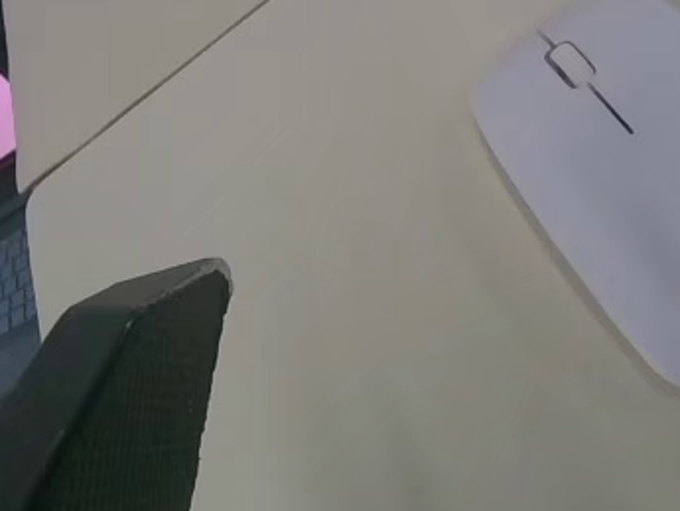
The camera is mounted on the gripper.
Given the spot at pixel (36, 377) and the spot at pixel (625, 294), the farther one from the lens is the spot at pixel (625, 294).
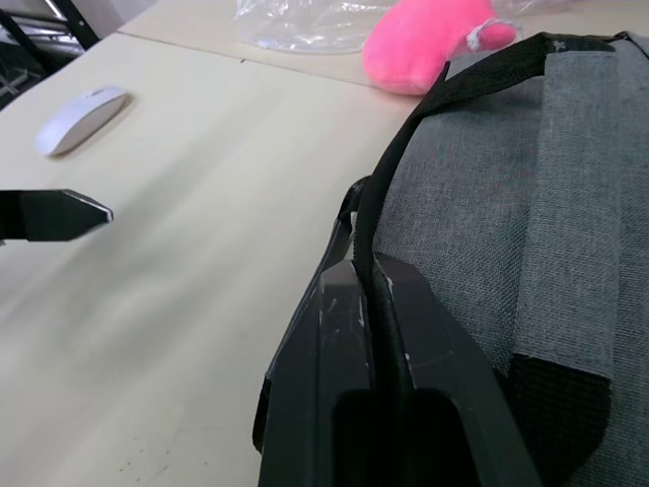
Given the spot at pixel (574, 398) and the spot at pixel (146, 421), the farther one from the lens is the spot at pixel (146, 421).
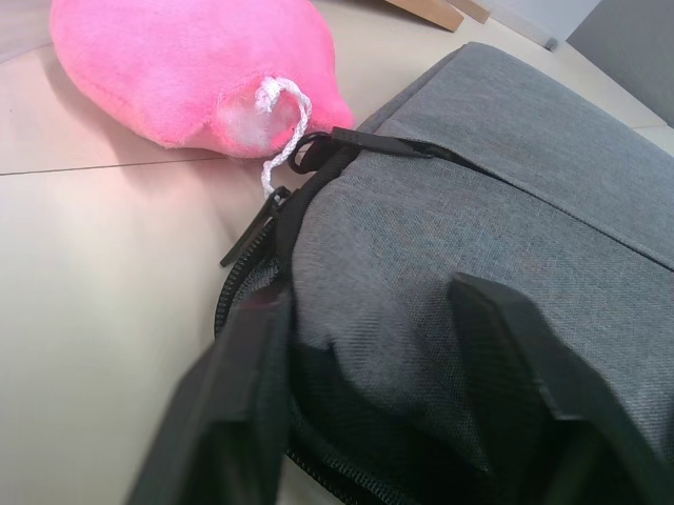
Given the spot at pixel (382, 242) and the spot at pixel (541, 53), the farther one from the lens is the spot at pixel (541, 53).
